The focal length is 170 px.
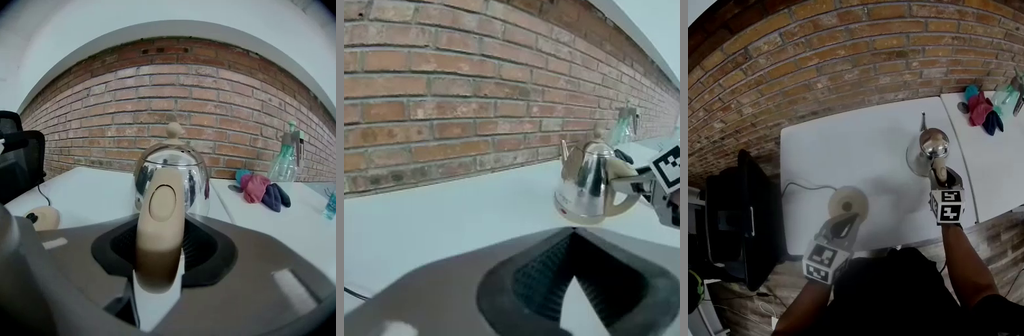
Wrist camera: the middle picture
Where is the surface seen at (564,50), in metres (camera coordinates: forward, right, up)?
(0.535, 0.173, 0.458)

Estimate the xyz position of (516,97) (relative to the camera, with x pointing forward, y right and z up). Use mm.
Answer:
(547, 8, 237)

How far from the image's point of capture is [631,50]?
694 mm

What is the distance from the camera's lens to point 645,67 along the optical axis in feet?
2.774

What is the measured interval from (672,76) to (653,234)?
5.560 ft

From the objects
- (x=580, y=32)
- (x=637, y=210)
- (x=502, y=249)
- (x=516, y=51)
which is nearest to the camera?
(x=502, y=249)

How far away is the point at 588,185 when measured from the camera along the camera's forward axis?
35.1 cm

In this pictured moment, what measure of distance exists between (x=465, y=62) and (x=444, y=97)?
11.1 centimetres

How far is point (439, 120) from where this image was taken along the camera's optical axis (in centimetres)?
47.6

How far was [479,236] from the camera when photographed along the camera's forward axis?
369 millimetres

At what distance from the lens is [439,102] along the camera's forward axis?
455 mm

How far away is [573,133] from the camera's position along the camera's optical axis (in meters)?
0.746

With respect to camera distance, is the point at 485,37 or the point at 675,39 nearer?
the point at 485,37

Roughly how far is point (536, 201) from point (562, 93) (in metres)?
0.443

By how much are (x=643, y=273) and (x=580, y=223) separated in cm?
36.5

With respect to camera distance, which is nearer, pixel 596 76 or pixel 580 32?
pixel 580 32

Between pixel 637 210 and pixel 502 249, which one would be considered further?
pixel 637 210

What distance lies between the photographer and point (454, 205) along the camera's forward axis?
0.458 m

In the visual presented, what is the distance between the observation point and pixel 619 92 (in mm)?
804

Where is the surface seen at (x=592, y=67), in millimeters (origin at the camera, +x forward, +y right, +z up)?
(629, 344, 467)

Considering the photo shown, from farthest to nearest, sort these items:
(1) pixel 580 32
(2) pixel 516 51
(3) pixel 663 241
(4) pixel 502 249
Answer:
(1) pixel 580 32
(2) pixel 516 51
(3) pixel 663 241
(4) pixel 502 249

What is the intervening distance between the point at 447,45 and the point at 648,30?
0.959 metres

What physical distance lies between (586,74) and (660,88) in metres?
1.263
